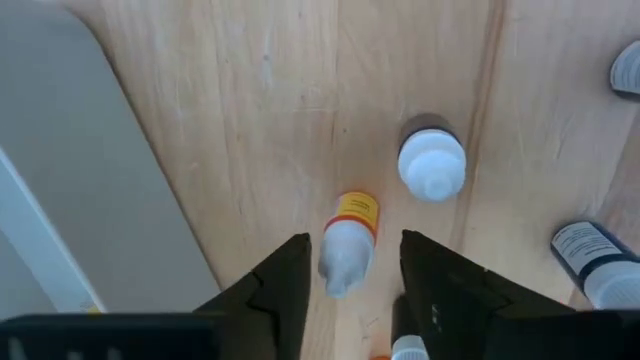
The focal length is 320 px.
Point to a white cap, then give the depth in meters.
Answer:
(348, 243), 0.096 meters

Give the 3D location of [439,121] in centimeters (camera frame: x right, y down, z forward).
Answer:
(4.0, -2.1, 11.1)

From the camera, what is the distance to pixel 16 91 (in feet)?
0.287

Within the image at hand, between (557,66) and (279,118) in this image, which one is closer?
(557,66)

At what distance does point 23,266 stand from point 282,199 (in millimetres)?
164

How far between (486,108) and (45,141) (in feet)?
0.444

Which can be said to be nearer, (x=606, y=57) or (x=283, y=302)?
(x=283, y=302)

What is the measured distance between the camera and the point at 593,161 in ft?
0.343

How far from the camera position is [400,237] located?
0.131 m

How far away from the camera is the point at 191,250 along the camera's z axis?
0.145 metres

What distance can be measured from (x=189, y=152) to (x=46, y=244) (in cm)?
11.2

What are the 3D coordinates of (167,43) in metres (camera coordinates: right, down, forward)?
(-0.059, -0.053, 0.122)

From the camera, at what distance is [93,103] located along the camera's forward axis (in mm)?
112

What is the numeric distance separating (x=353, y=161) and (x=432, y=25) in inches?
2.05

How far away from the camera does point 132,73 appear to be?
129 mm

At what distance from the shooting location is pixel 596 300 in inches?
3.62

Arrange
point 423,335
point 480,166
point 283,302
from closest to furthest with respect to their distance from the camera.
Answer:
point 283,302 → point 423,335 → point 480,166

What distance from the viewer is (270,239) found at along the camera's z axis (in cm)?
14.5
